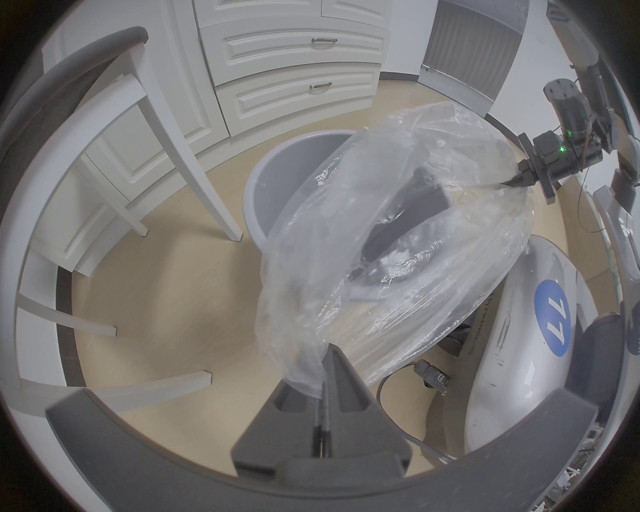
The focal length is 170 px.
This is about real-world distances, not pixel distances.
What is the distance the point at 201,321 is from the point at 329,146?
0.417 m

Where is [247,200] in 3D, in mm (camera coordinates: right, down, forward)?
(-68, -53, 151)

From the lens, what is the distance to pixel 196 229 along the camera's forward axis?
1.372 ft

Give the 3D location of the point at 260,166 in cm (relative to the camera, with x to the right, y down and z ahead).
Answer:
(-6.5, -10.0, 17.2)

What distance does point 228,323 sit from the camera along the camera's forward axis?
0.324m

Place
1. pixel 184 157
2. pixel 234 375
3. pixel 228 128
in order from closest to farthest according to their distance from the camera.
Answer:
pixel 184 157 < pixel 234 375 < pixel 228 128

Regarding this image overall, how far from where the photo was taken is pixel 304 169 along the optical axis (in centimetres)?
23.4

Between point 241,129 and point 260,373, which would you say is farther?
point 241,129

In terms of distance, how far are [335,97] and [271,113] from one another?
0.322 meters

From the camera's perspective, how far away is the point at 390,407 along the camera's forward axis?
253 mm

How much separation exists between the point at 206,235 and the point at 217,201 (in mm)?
168

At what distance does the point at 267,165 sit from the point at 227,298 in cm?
29.5

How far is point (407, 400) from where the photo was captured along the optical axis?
0.837 ft

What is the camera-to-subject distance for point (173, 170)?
1.382 ft

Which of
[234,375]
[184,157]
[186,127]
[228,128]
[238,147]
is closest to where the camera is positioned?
[184,157]

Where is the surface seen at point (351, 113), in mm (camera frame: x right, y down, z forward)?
(161, -734, 719)

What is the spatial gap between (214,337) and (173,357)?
129mm

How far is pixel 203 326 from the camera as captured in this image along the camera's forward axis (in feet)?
1.043

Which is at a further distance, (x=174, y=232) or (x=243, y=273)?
(x=174, y=232)

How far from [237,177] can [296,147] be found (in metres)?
0.405

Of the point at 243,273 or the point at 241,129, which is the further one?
the point at 241,129

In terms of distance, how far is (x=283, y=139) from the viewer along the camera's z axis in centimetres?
59.5

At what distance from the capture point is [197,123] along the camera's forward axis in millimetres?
367
